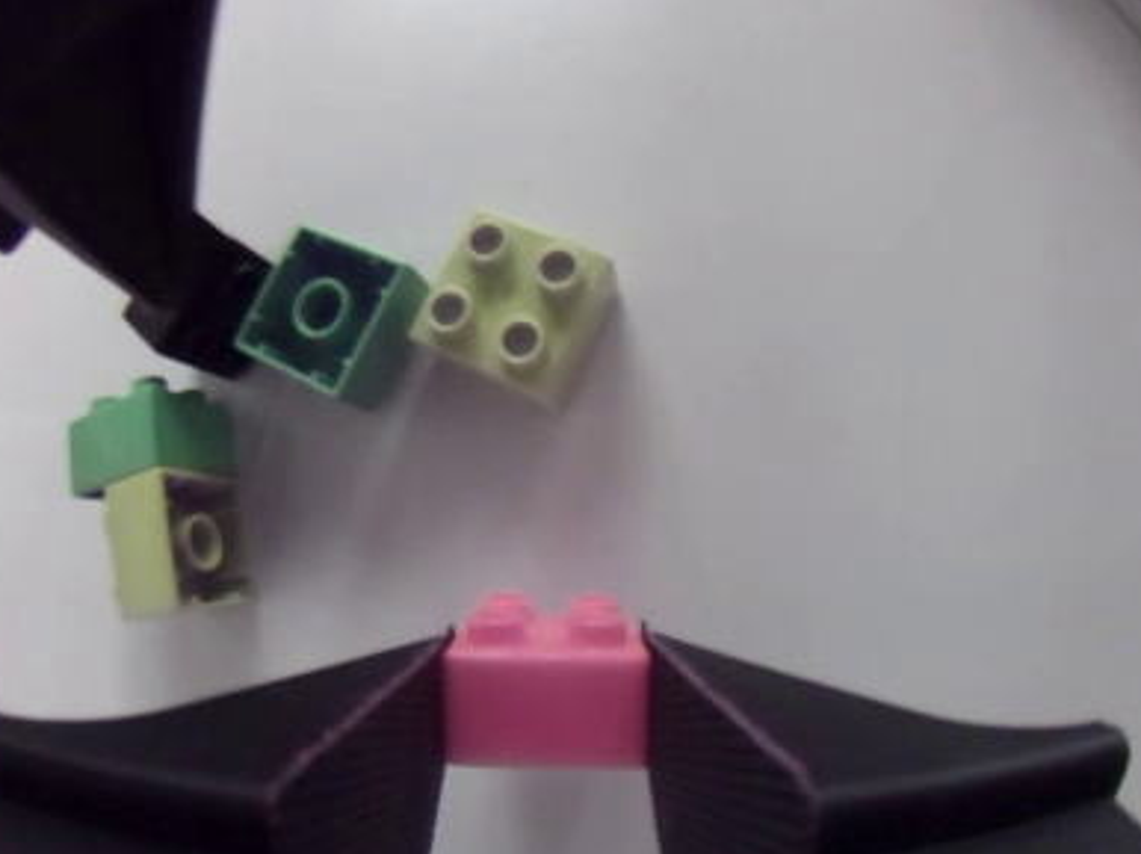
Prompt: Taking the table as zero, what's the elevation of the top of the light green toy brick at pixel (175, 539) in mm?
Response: ~31 mm.

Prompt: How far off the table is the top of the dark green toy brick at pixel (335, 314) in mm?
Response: ~23 mm.

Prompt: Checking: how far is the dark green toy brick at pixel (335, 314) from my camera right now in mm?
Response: ~141 mm.

